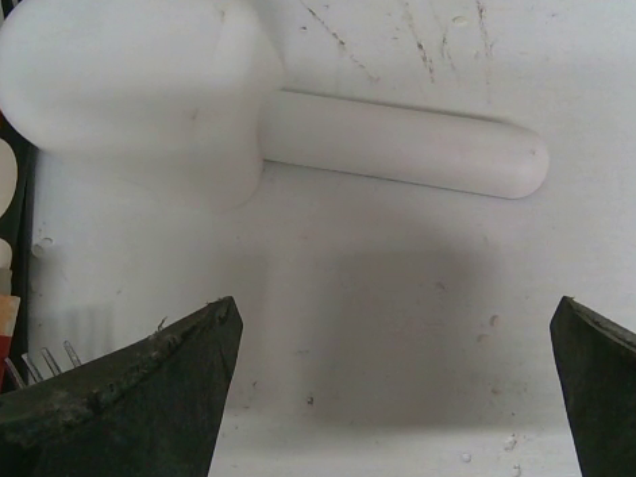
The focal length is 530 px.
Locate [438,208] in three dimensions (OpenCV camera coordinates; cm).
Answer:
(4.3, -1.0, 18.5)

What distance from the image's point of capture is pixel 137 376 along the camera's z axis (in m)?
0.093

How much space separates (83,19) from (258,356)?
0.122m

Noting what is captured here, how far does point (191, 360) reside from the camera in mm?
113

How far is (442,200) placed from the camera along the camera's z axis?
0.186 m

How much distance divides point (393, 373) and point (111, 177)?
0.395 feet

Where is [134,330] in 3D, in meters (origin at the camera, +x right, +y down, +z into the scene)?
(-0.064, 0.032, 0.190)

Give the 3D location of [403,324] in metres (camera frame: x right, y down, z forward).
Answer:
(0.029, 0.029, 0.176)

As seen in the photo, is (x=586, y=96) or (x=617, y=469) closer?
(x=617, y=469)

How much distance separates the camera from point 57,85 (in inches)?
6.72

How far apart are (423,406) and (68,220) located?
0.146 m

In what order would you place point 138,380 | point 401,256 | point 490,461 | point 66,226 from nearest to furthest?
1. point 138,380
2. point 490,461
3. point 401,256
4. point 66,226

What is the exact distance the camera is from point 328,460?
0.551 ft

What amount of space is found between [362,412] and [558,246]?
8.7 centimetres

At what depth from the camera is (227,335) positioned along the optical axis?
13.7cm

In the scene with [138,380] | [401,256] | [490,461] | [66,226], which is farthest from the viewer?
[66,226]

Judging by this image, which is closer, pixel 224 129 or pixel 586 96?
pixel 224 129

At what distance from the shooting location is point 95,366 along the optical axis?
97 millimetres

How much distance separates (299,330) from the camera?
7.12 inches

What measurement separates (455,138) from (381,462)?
109 millimetres

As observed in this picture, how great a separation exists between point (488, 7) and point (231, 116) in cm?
11.3

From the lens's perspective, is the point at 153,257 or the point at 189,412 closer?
the point at 189,412

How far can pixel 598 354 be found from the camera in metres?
0.107
